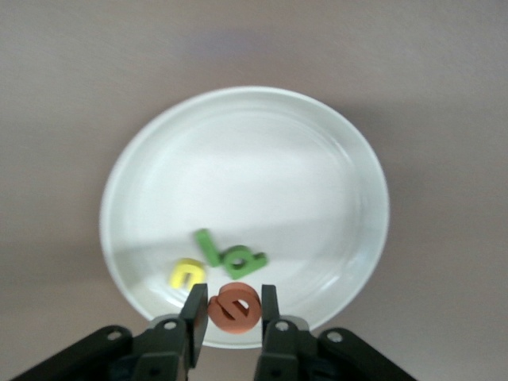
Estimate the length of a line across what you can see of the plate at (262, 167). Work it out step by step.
Physical size ≈ 19.4 cm
Opposite edges: (103, 196), (388, 213)
Size in the image = √((388 - 103)² + (213 - 196)²) = 286 px
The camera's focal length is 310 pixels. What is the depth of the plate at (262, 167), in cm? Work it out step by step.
Distance from the camera = focal length × physical size / size in the image = 310 × 19.4 / 286 = 21.0 cm
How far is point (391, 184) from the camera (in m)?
0.244
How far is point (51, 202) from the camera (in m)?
0.214
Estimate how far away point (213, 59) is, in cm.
19.9
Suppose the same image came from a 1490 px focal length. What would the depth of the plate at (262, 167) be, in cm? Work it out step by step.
Distance from the camera = focal length × physical size / size in the image = 1490 × 19.4 / 286 = 101.1 cm
